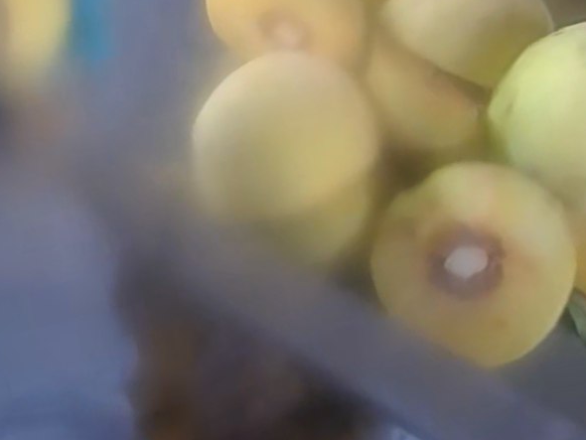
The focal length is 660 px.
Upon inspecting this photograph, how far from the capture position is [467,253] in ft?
0.77

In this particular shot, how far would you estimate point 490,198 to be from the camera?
0.758ft

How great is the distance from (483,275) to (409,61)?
0.08 meters

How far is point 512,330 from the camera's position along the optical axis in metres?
0.23

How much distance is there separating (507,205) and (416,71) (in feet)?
0.19

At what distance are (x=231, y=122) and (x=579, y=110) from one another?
117 mm

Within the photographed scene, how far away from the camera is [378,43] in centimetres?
24.8

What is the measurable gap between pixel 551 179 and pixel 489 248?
31 mm

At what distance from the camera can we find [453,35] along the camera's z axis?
243 mm

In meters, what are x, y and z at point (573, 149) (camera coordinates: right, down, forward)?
(0.089, -0.023, 0.215)

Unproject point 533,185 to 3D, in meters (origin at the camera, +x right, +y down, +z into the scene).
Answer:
(0.081, -0.012, 0.227)

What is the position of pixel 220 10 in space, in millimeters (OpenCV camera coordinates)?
(-31, -90, 277)

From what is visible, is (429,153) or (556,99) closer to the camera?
(556,99)

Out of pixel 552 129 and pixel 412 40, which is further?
pixel 412 40

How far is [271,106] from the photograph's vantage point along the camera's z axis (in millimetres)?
242

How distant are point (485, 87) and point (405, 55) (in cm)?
3.1

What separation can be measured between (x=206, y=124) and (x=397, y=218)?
3.09 inches

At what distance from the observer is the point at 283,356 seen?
0.21m

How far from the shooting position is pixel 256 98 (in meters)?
0.24

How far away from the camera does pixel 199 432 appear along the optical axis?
52.0 centimetres
